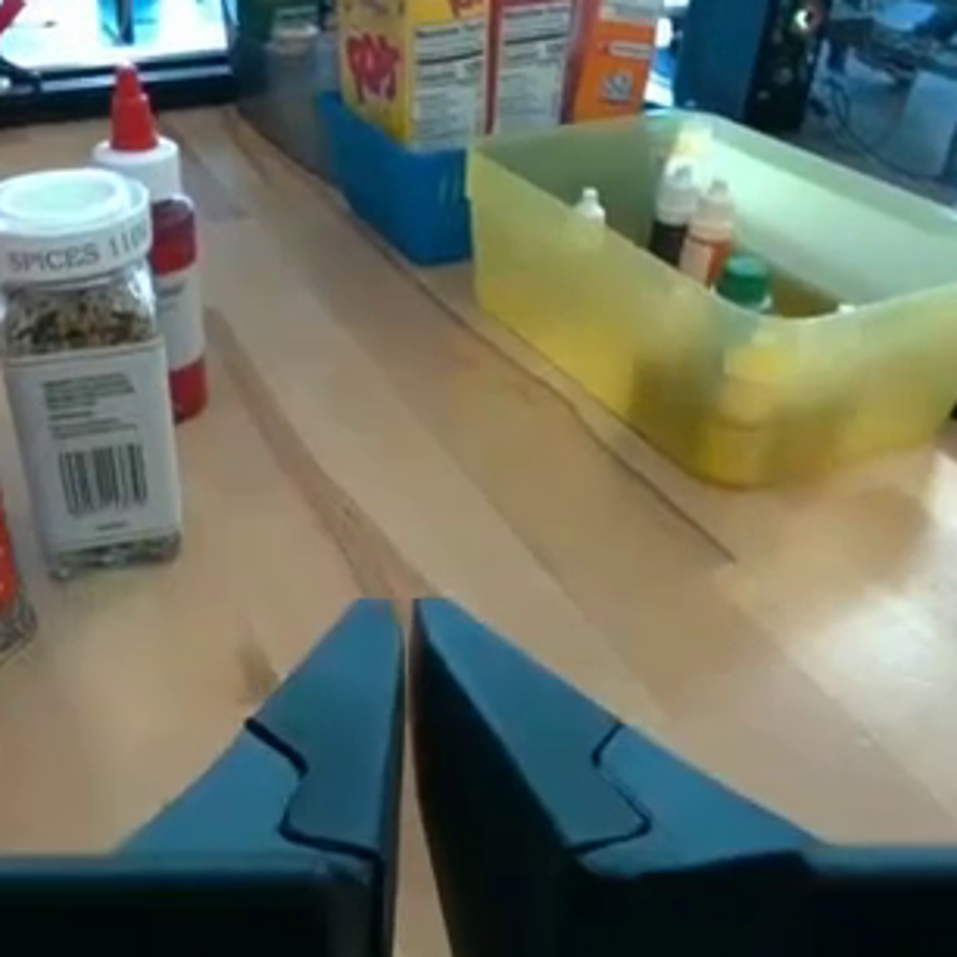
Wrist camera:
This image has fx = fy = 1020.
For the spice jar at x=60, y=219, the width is 4.0cm.
